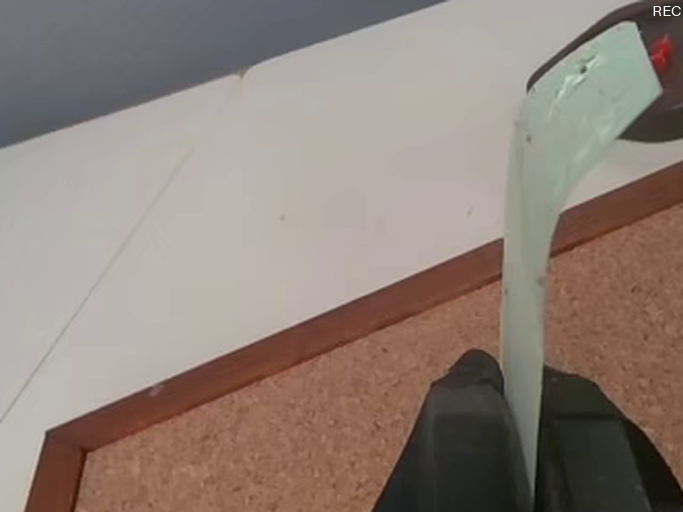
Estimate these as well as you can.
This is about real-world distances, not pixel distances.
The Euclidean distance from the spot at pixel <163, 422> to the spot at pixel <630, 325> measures 14.7 centimetres.
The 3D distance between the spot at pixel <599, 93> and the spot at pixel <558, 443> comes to 4.0 centimetres.
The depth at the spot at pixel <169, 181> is 46.2 centimetres.
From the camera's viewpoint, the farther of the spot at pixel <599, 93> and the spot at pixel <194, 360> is the spot at pixel <194, 360>.
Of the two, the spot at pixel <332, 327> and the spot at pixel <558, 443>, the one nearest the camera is the spot at pixel <558, 443>.
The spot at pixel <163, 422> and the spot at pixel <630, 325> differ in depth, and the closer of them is the spot at pixel <630, 325>.
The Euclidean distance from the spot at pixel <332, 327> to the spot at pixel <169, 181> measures 23.2 centimetres.
